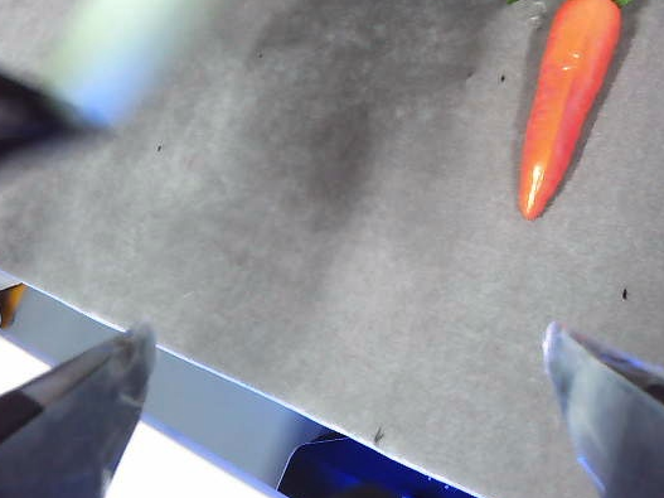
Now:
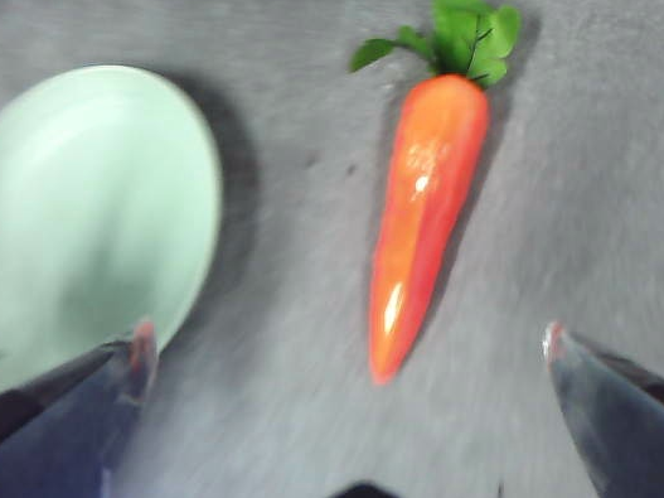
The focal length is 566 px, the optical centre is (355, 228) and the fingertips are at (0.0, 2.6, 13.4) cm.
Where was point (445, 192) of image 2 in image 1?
[586, 75]
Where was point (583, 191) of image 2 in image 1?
out of view
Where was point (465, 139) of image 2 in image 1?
[603, 37]
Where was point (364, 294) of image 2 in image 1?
[513, 163]
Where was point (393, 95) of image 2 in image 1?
[539, 23]
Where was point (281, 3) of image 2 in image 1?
out of view
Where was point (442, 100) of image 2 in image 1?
[586, 9]
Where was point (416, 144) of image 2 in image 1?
[564, 41]
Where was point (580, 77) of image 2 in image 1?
out of view
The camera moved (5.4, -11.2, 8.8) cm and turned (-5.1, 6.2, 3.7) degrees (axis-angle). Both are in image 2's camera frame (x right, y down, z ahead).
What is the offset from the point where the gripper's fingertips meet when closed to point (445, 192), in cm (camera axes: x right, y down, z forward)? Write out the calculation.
Match in image 1: (586, 75)
Lens distortion: small
Without the rotation = (586, 75) rotated by (5.1, -6.2, -3.7) degrees = (511, 13)
Shift in y = 13 - 192 = -179 px
Pixels from centre = 13 - 228 = -215 px
Depth = (focal length · move down - pixels from centre · move ahead) / shift = (566 · (-11.2) - (-215) · 8.8) / (-179) = (-6339.2 - (-1892)) / (-179) = -4447.2 / (-179) = 24.8 cm
Right of the camera = (x - centre x) · depth / focal length = (445 - 355) · 24.8 / 566 = 3.9 cm
Down from the camera = (y - centre y) · depth / focal length = (192 - 228) · 24.8 / 566 = -1.6 cm
From the fingertips = (right, down, depth) - fingertips = (3.9, -1.6, 24.8) - (0.0, 2.6, 13.4) = (3.9, -4.2, 11.4) cm
Between the fingers? no
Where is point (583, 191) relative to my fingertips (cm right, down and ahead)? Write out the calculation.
Match in image 1: out of view, so can't triangulate
Depth ≈ 26.1 cm
Right of the camera = (x - centre x) · depth / focal length = (583 - 355) · 26.1 / 566 = 10.5 cm
Down from the camera = (y - centre y) · depth / focal length = (191 - 228) · 26.1 / 566 = -1.7 cm
From the fingertips = (right, down, depth) - fingertips = (10.5, -1.7, 26.1) - (0.0, 2.6, 13.4) = (10.5, -4.3, 12.7) cm
Between the fingers? no
